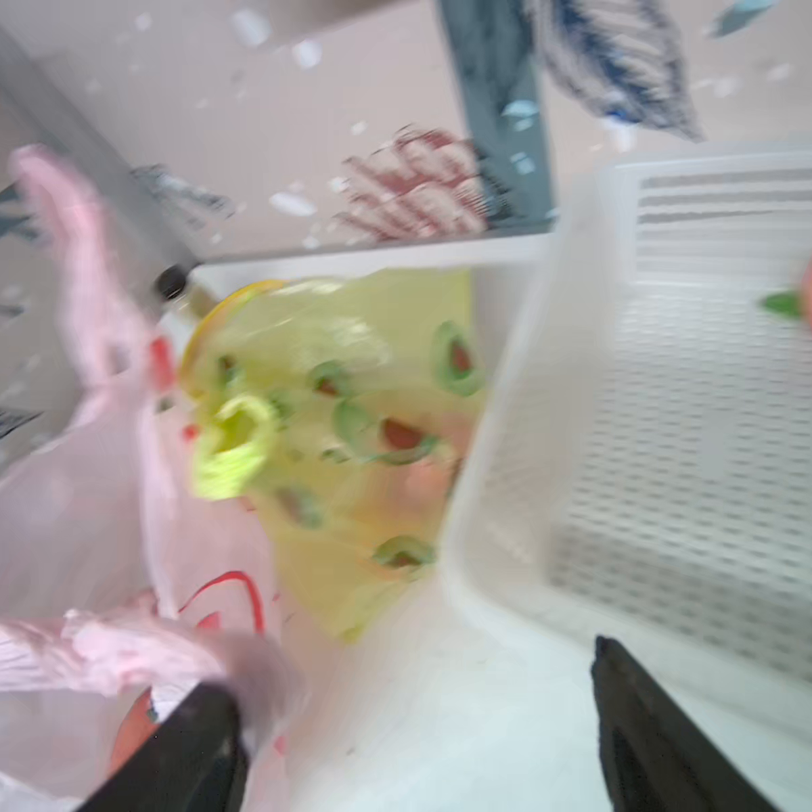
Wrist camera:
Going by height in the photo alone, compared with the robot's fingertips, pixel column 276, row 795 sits lower.
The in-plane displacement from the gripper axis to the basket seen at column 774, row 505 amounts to 0.228 metres right and 0.102 metres down.
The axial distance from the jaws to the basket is 0.178 metres.
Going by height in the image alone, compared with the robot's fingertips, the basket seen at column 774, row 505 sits higher.
